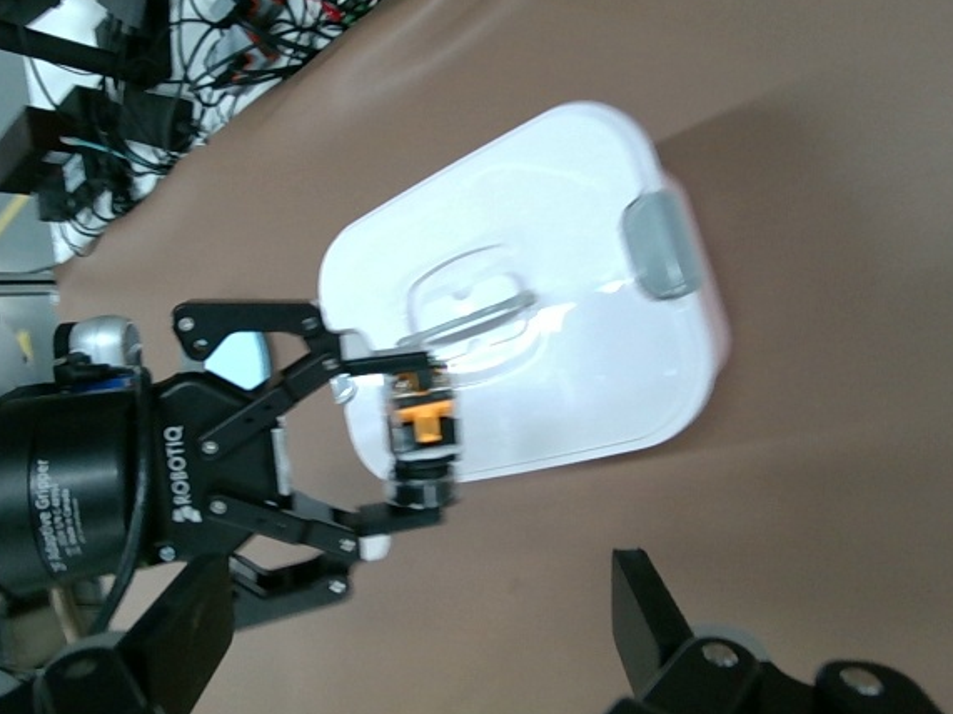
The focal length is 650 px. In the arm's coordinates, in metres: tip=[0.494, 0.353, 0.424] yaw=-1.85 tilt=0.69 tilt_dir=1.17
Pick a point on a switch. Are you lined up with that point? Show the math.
Switch: pixel (421, 426)
Spot straight below the gripper: (796, 383)
Offset right in the picture ~ -0.083 m
Offset up in the picture ~ 0.011 m (measured parallel to the ground, though from here the point appears below the landing spot)
Picture right, in the arm's axes = (cos(yaw), sin(yaw)) = (cos(-1.85), sin(-1.85)) = (-0.276, -0.961)
Picture up, in the arm's axes = (-sin(yaw), cos(yaw)) = (0.961, -0.276)
Move = offset right * picture right + offset up * picture up = -0.083 * (-0.276, -0.961) + 0.011 * (0.961, -0.276) = (0.033, 0.077) m
Target = tip + move = (0.494, 0.353) + (0.033, 0.077) = (0.527, 0.430) m
Length of the move = sqrt(0.033**2 + 0.077**2) = 0.084 m
Lined up (within 0.02 m)? 0.084 >= 0.02, so no
